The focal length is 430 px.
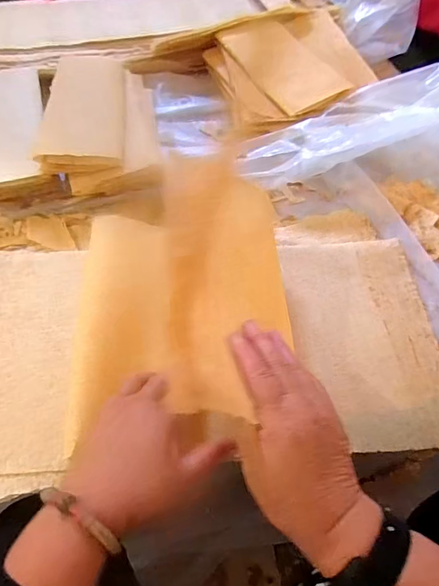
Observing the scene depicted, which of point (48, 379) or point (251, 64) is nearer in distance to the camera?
point (48, 379)

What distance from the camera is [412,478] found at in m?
0.662

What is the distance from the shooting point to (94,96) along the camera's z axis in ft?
2.128

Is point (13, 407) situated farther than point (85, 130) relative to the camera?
No

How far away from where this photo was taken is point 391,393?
0.458m

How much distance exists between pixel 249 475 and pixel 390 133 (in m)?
0.488

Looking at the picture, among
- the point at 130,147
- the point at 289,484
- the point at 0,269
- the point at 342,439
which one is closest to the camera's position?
the point at 289,484

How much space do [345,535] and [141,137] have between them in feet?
1.769

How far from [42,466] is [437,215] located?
55.8 centimetres

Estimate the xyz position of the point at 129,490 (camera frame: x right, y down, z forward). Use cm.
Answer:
(-6.5, 14.3, 31.4)

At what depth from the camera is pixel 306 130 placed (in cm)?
62.0

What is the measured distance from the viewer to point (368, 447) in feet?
1.420

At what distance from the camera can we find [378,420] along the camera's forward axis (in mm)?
444

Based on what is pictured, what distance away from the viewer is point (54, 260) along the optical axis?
0.532 m

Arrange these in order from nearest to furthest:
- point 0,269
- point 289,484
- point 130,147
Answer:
point 289,484 → point 0,269 → point 130,147

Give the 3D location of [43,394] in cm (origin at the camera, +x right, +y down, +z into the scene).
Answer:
(-18.0, 10.4, 44.4)

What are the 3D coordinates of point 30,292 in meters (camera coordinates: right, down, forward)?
(-0.226, -0.001, 0.515)

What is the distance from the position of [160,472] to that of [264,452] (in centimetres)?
8.4

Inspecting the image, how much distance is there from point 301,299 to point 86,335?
0.248 metres

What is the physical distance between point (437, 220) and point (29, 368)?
1.769 feet

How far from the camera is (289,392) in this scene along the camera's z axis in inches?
12.97

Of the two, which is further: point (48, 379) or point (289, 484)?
point (48, 379)

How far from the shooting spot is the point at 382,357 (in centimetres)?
47.9
